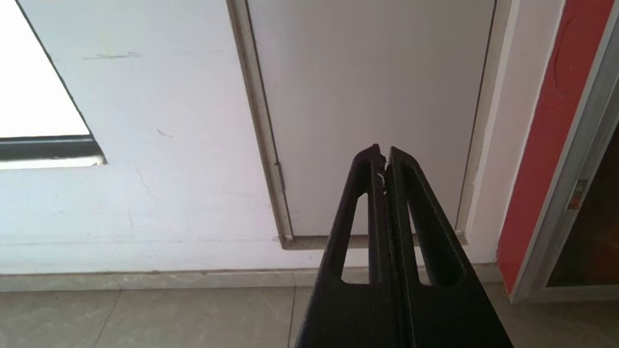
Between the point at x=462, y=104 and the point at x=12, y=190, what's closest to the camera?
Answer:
Pretty sure it's the point at x=462, y=104.
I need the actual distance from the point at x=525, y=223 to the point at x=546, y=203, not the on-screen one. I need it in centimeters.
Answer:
My estimate is 12.9 cm.
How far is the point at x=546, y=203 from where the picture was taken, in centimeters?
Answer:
86.0 cm from the camera.
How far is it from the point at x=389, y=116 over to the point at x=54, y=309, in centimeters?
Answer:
About 132.2 cm.
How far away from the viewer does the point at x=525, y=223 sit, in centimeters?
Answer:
97.5 cm.
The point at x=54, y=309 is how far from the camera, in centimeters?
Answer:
That's 148.8 cm.
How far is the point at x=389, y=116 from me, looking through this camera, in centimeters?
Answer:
The camera is 100.1 cm from the point at x=389, y=116.
